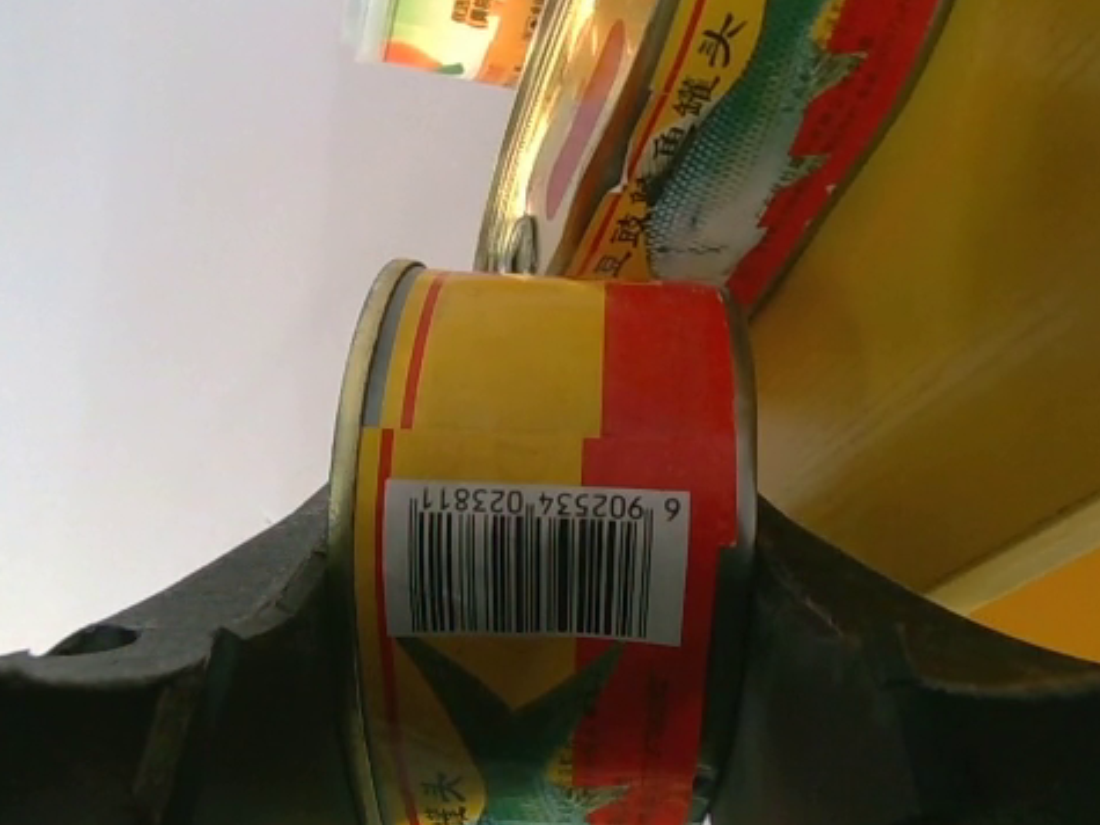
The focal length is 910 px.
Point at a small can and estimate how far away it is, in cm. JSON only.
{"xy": [540, 508], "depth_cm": 9.1}
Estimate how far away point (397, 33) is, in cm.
21.1
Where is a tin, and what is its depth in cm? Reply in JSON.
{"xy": [746, 10], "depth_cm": 12.8}
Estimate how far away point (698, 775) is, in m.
0.099
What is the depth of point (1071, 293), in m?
0.107
